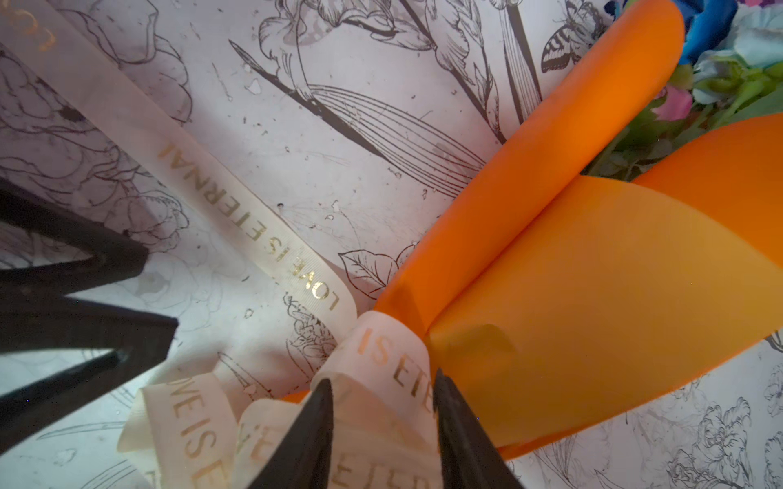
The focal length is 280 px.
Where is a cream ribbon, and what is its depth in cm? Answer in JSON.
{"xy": [237, 212], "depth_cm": 14.3}
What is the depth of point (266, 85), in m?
0.148
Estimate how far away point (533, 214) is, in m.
0.128
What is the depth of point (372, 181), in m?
0.166
